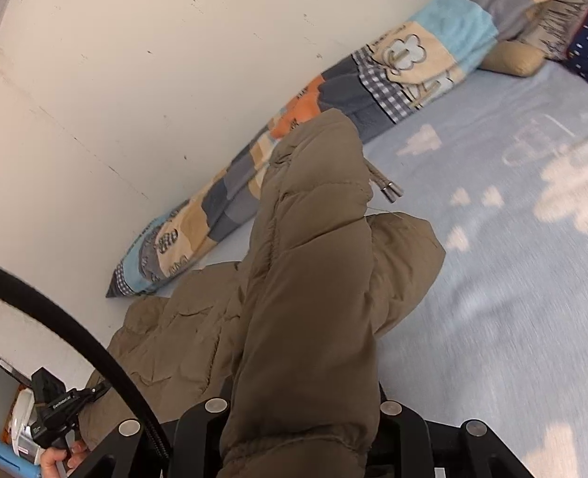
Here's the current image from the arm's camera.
How far away does point 184,96 sit from the point where this was shot, in cm? Just the number.
=> 104.5
How far away does point 224,150 sit from the point where this was shot, in cm? Just the number.
=> 120.5
How far away does point 361,56 sit from the point where this was shot, in cm? Just the number.
=> 68.8
How far away does point 394,252 sit from the point where this was shot, in cm? Just the number.
=> 15.4
